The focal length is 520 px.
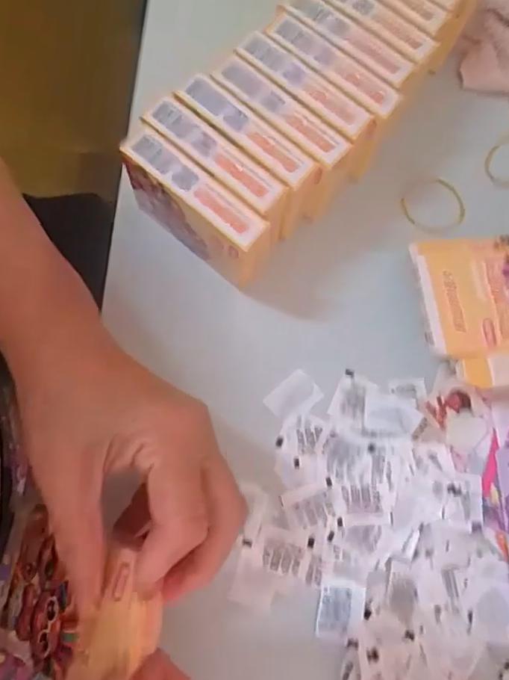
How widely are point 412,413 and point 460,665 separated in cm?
13.6

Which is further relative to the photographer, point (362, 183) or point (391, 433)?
point (362, 183)

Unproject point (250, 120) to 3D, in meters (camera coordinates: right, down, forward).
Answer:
(-0.002, -0.120, 0.286)

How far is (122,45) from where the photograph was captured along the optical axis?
2.025 feet

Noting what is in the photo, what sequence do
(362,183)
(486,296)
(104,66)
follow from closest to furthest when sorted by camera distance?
(486,296) → (362,183) → (104,66)

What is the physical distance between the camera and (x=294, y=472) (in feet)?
0.995

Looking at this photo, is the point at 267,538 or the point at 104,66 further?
the point at 104,66

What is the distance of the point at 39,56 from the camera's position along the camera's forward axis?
0.630m

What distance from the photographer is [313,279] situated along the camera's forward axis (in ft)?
1.089

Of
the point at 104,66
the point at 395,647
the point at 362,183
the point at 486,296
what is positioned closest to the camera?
the point at 395,647

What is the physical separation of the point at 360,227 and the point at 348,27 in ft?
0.383

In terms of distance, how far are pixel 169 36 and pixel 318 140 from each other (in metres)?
0.424

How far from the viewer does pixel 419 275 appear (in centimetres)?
30.7

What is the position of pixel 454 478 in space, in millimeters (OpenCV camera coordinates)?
(118, 81, 306)

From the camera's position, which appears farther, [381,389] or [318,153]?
[381,389]

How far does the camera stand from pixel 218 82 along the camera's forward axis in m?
0.291

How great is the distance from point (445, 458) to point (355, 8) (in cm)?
27.2

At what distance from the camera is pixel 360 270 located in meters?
0.337

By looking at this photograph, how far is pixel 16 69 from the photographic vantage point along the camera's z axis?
0.644 meters

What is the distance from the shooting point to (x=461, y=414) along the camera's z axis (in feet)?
1.042

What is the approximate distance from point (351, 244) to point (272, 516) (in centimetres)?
17.6

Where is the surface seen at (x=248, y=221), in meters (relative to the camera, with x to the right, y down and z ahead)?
(-0.003, -0.062, 0.271)

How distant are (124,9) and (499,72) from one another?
0.421 meters
